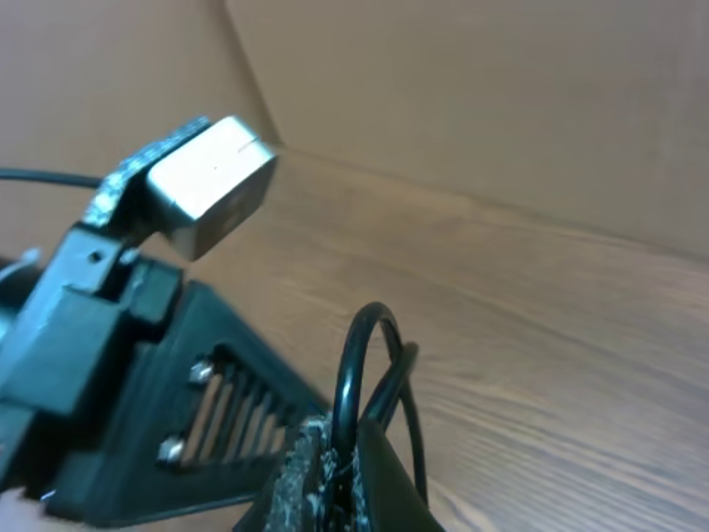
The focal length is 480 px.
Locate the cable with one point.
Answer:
(350, 387)

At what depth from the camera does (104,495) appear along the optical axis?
11.8 centimetres

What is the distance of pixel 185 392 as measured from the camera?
13.5cm

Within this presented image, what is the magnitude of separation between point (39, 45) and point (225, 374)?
2.491 ft

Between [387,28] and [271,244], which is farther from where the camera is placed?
[271,244]

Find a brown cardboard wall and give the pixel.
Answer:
(548, 105)

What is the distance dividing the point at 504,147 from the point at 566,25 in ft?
0.563

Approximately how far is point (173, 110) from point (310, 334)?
1.680 feet

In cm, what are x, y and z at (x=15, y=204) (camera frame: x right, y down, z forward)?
(-52.2, -9.4, 72.8)

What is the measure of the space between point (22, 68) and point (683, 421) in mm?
915

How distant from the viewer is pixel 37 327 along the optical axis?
0.116 metres

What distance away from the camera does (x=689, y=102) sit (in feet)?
1.472

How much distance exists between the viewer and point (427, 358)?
21.80 inches

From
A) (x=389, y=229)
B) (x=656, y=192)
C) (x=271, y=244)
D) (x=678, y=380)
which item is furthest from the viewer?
(x=271, y=244)

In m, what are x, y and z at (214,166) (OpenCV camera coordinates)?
(-0.049, -0.035, 0.167)

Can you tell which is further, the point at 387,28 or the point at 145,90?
the point at 145,90

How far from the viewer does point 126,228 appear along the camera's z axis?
6.53 inches

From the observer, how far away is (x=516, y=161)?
0.627 meters

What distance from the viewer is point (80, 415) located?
0.389ft
